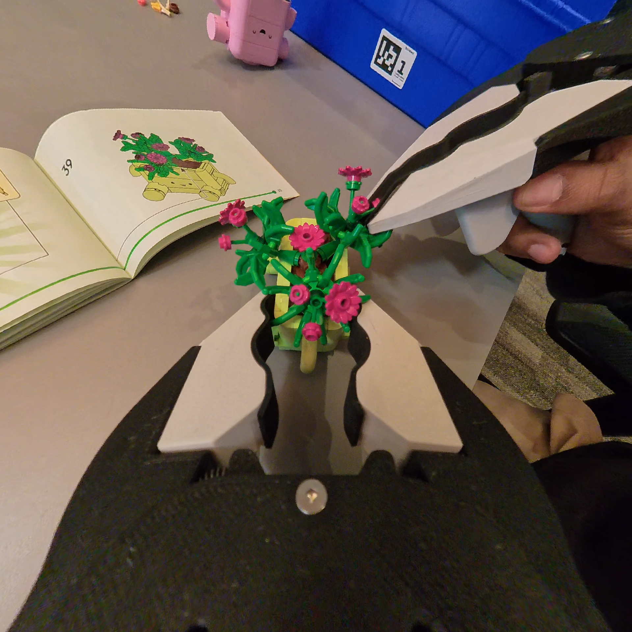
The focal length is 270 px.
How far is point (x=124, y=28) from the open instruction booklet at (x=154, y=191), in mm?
As the crow flies, point (x=124, y=28) to the open instruction booklet at (x=154, y=191) is 207 millimetres.
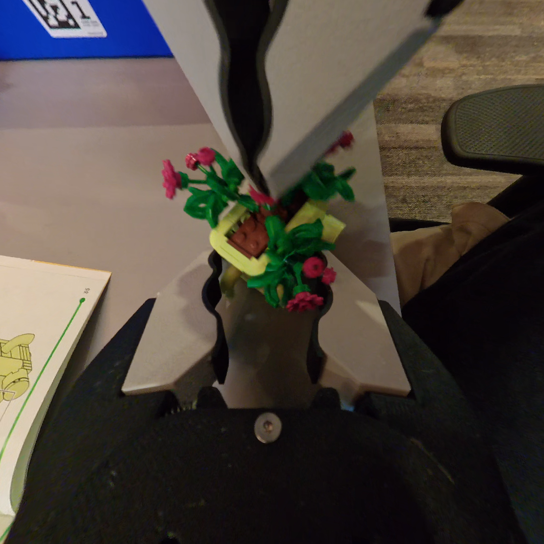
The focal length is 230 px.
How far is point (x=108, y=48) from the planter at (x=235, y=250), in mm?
As the crow flies, point (x=108, y=48) to the planter at (x=235, y=250) is 212 millimetres.
